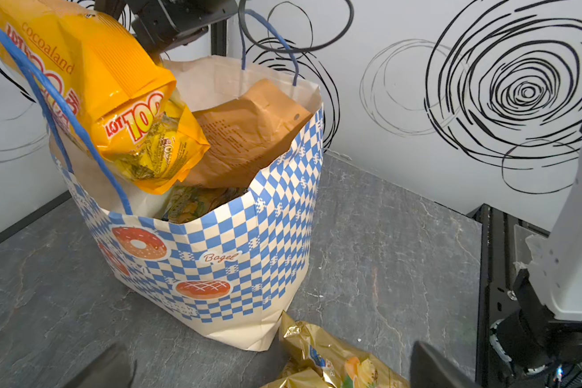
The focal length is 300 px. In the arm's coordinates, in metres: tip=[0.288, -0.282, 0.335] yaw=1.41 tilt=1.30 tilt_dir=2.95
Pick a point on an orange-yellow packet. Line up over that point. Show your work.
Orange-yellow packet: pixel (106, 67)
Going straight down, the gripper lands: below the image
Gap right in the image: about -0.099 m
Gap up in the image: about 0.141 m
Image right, in the arm's axes = (cos(yaw), sin(yaw)) = (cos(1.41), sin(1.41)) = (0.160, 0.987)
Image up, in the arm's axes = (-sin(yaw), cos(yaw)) = (-0.987, 0.160)
Move = gap right * image right + gap up * image up = -0.099 * (0.160, 0.987) + 0.141 * (-0.987, 0.160) = (-0.155, -0.075) m
Goal = tip + move = (0.288, -0.282) + (-0.155, -0.075) = (0.133, -0.357) m
Length of the move = sqrt((-0.155)^2 + (-0.075)^2) = 0.172 m
Lined up before the move (within 0.02 m)? 0.172 >= 0.02, so no
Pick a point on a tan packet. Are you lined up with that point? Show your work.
Tan packet: pixel (244, 135)
Going straight down, the gripper lands: below the image
Gap right in the image: about -0.017 m
Gap up in the image: about 0.226 m
Image right, in the arm's axes = (cos(yaw), sin(yaw)) = (cos(1.41), sin(1.41)) = (0.160, 0.987)
Image up, in the arm's axes = (-sin(yaw), cos(yaw)) = (-0.987, 0.160)
Move = gap right * image right + gap up * image up = -0.017 * (0.160, 0.987) + 0.226 * (-0.987, 0.160) = (-0.226, 0.019) m
Goal = tip + move = (0.288, -0.282) + (-0.226, 0.019) = (0.062, -0.263) m
Length of the move = sqrt((-0.226)^2 + 0.019^2) = 0.227 m
Lined up (within 0.02 m)? 0.227 >= 0.02, so no
